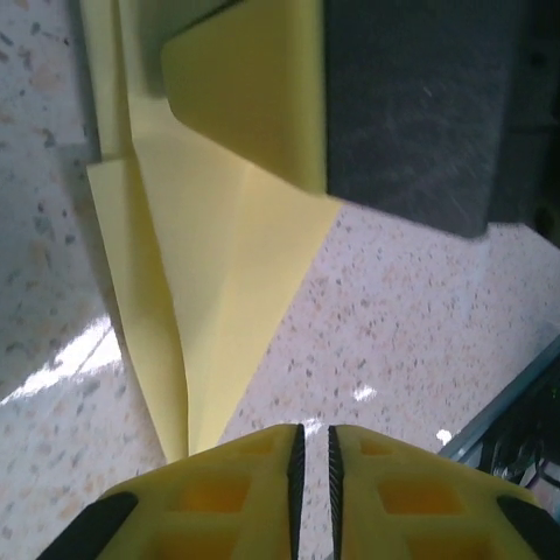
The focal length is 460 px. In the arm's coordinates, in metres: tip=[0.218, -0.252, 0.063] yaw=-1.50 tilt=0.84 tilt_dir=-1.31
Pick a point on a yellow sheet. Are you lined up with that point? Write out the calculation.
Yellow sheet: at (236, 238)
Where the gripper would land if lowered vertically: (176, 359)
Error right in the picture ≈ 0.022 m
Error up in the picture ≈ 0.032 m
Picture right, in the arm's axes = (cos(yaw), sin(yaw)) = (cos(-1.50), sin(-1.50)) = (0.071, -0.997)
Picture up, in the arm's axes = (-sin(yaw), cos(yaw)) = (0.997, 0.071)
Move = error right × picture right + error up × picture up = 0.022 × (0.071, -0.997) + 0.032 × (0.997, 0.071) = (0.033, -0.020) m
New position = tip + move = (0.218, -0.252) + (0.033, -0.020) = (0.251, -0.272) m
Length of the move = √(0.033² + (-0.020)²) = 0.039 m
Lined up (within 0.02 m)? 0.039 ≥ 0.02, so no
